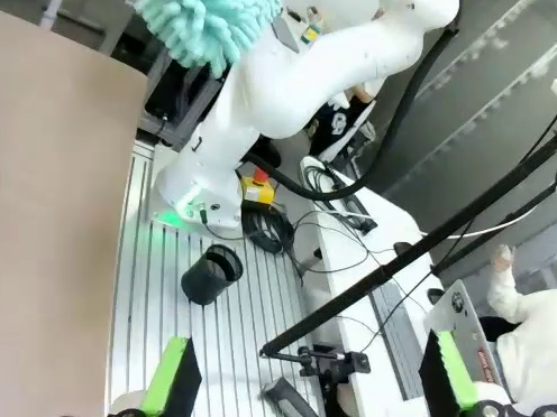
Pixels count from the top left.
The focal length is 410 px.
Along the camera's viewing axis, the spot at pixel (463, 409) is 9 cm out.
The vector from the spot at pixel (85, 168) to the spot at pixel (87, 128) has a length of 10 cm.
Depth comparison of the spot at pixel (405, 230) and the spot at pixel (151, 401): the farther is the spot at pixel (405, 230).
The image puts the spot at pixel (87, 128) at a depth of 66 cm.
